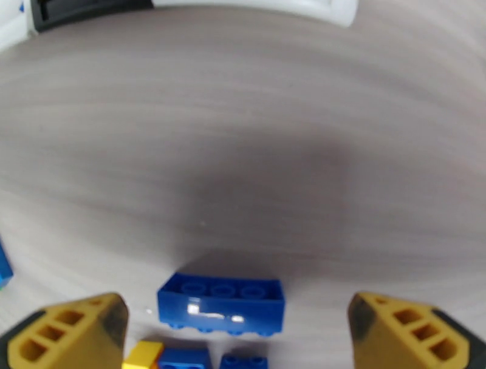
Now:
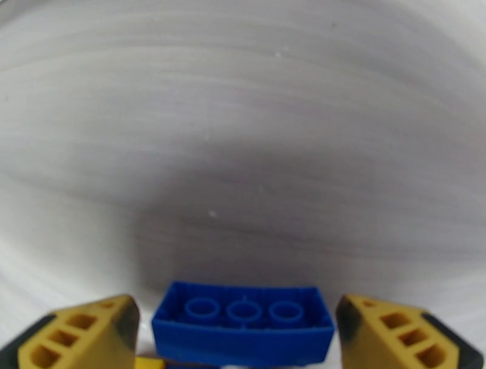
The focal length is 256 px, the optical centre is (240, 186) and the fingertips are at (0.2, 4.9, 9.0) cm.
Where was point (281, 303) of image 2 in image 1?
[250, 287]
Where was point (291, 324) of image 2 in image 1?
[255, 298]
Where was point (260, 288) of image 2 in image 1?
[237, 279]
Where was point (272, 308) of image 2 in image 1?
[243, 290]
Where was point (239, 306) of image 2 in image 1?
[219, 288]
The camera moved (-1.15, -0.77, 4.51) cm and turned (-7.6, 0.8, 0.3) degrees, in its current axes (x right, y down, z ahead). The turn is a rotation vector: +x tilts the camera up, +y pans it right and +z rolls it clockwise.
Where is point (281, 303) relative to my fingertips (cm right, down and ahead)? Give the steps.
Match in image 1: (250, 287)
Lens distortion: small
Without the rotation = (250, 287) rotated by (7.6, -0.8, -0.3) degrees = (246, 249)
Shift in y = 249 - 303 = -54 px
Pixels from centre = 249 - 186 = 63 px
Depth = (focal length × move down - pixels from centre × move ahead) / shift = (256 × (-0.77) - 63 × 4.51) / (-54) = (-197.12 - 284.13) / (-54) = -481.25 / (-54) = 8.9 cm
Right of the camera ≈ 1.6 cm
Down from the camera ≈ 4.5 cm
From the fingertips = (right, down, depth) - fingertips = (1.6, 4.5, 8.9) - (0.2, 4.9, 9.0) = (1.4, -0.4, -0.1) cm
Between the fingers? yes
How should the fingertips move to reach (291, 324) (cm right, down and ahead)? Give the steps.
Match in image 1: (255, 298)
Lens distortion: too large to triangulate
Depth ≈ 7.4 cm
Right of the camera ≈ 1.7 cm
Down from the camera ≈ 4.6 cm
From the fingertips = (right, down, depth) - fingertips = (1.7, 4.6, 7.4) - (0.2, 4.9, 9.0) = (1.5, -0.3, -1.6) cm
Between the fingers? yes
